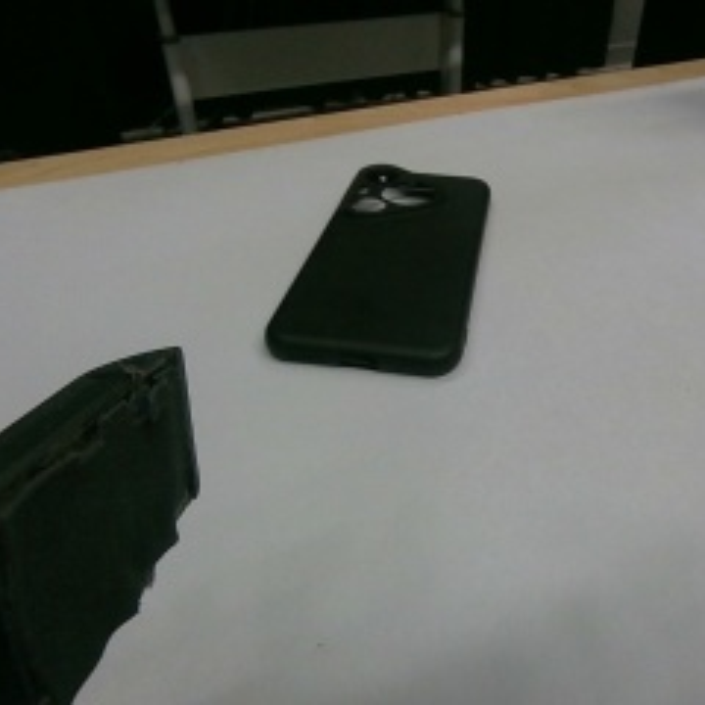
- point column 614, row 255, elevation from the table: 0 cm
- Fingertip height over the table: 8 cm
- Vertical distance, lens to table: 16 cm
